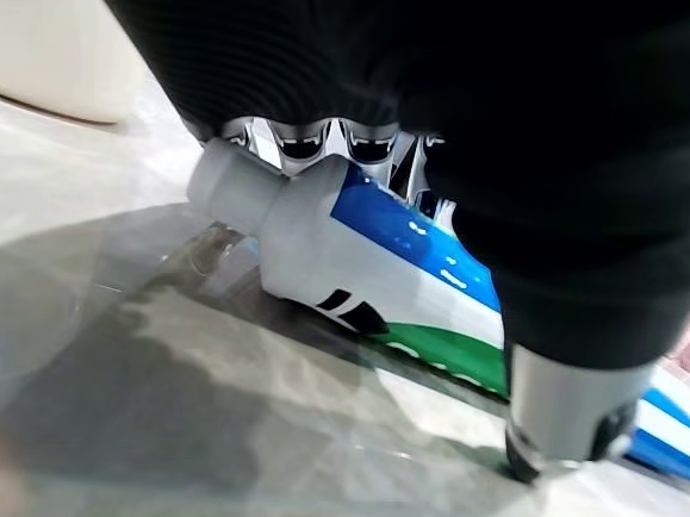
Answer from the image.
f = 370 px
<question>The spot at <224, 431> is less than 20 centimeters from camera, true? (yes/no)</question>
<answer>yes</answer>
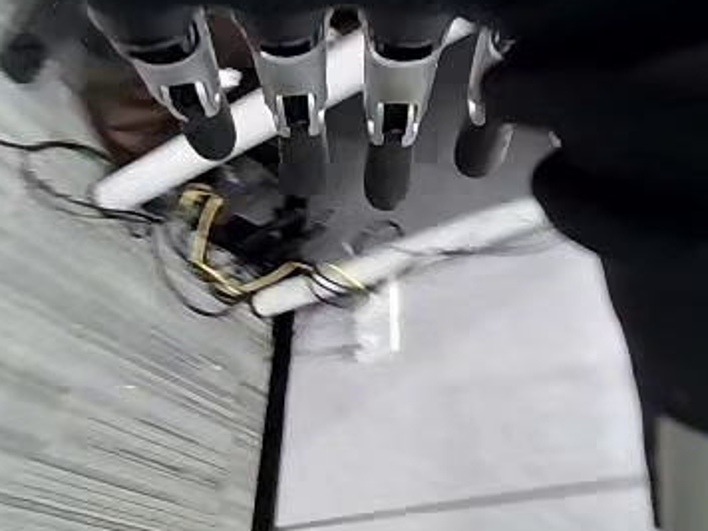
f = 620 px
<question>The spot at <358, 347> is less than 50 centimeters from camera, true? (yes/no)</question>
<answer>no</answer>
